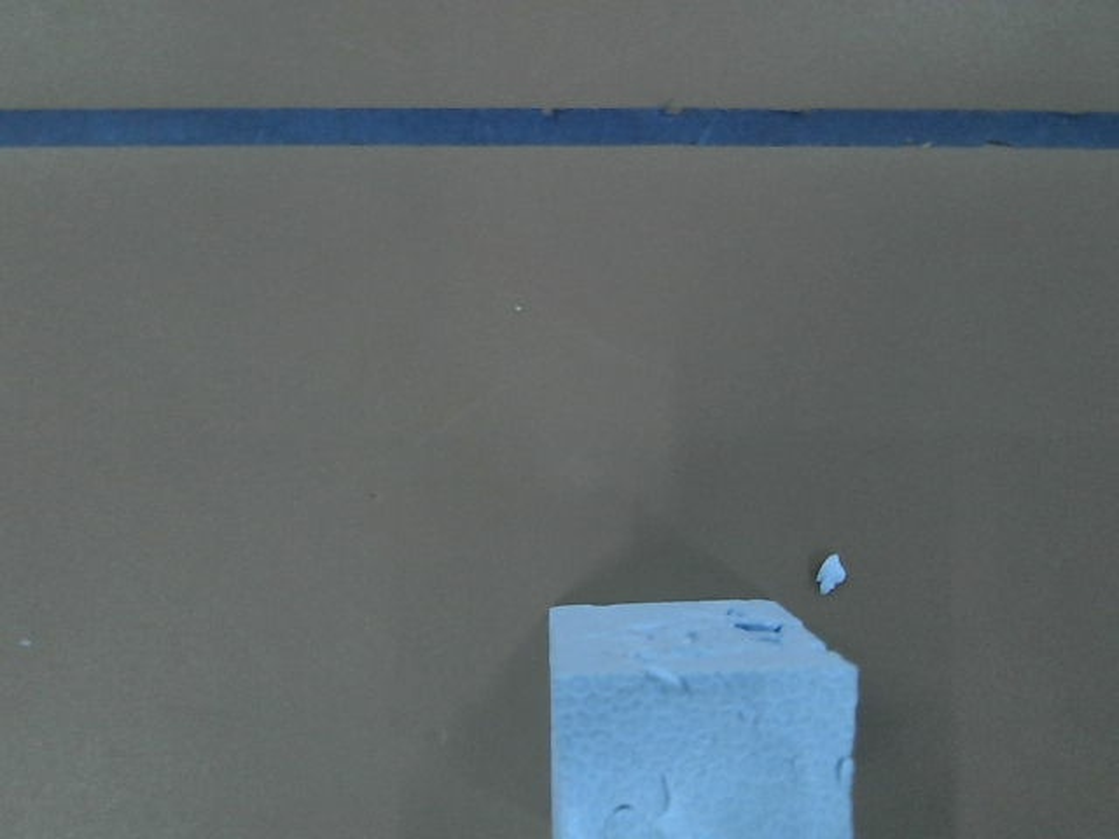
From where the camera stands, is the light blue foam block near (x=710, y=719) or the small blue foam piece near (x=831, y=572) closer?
light blue foam block
